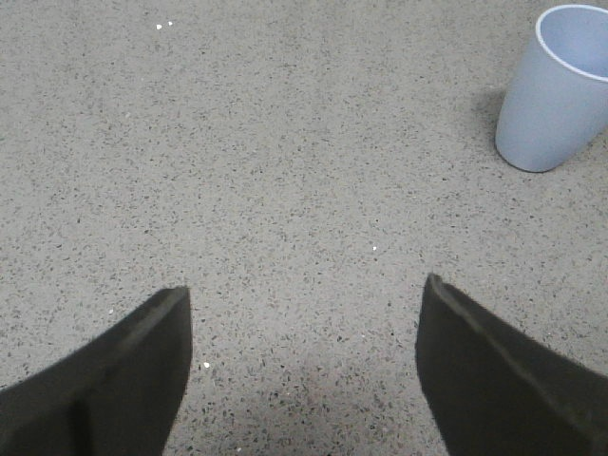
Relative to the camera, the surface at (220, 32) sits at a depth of 45.2 centimeters.
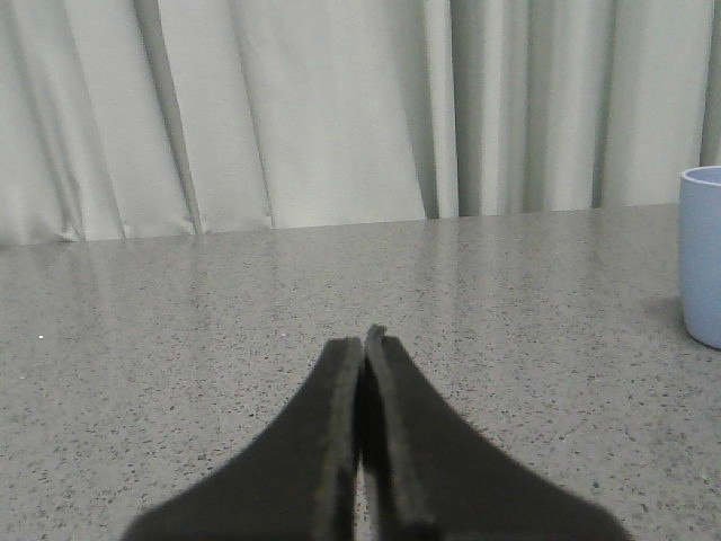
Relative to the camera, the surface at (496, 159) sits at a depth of 69.0 centimeters.
